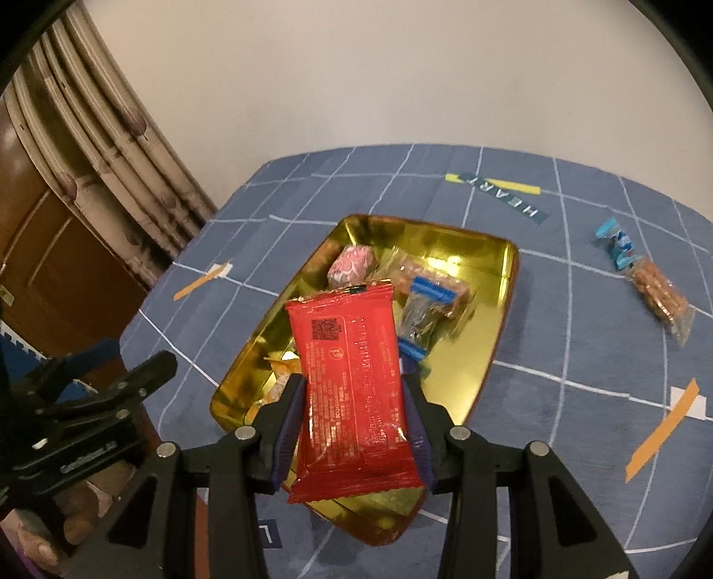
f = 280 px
<question>Which object lies further away from the lens, the spot at pixel 192,495 or the spot at pixel 533,352?</question>
<answer>the spot at pixel 533,352</answer>
<question>how far away is the spot at pixel 564,362 from the camera in this shot</question>
<answer>approx. 16.5 centimeters</answer>
<question>In this picture, how far from the camera is the spot at pixel 512,439?</question>
<answer>approx. 15.3 centimeters</answer>
<question>What is the distance between the camera and the spot at pixel 306,463?</question>
<answer>approx. 9.8 centimeters</answer>
